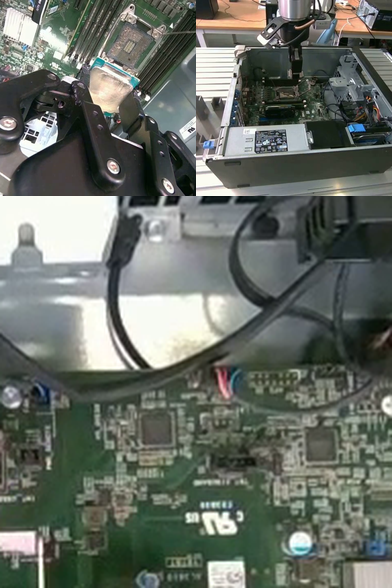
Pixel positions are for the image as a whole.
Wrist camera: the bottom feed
Prompt: Give me the direct distance from the surface at (170, 276) to the surface at (380, 287). (in centimeters)
Response: They're about 7.7 centimetres apart.

Prompt: Where along the depth axis is the surface at (380, 287), counting from the camera, in centimeters?
Response: It's roughly 32.5 centimetres from the lens.

Prompt: how far away is the surface at (164, 341) from the camera in this shot
(in centimeters)
Response: I'd say 31.5 centimetres.

